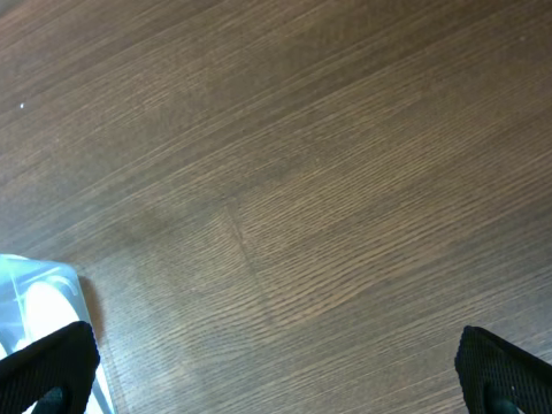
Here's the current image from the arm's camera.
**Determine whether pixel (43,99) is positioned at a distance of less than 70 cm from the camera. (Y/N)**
Y.

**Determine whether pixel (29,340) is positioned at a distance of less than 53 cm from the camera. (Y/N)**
Y.

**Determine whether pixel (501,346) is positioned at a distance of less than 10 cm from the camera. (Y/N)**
Y.

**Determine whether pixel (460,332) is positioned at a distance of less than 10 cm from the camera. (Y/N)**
N.

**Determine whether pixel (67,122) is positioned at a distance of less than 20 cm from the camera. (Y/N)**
N.

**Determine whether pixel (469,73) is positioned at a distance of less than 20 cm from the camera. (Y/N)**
N.

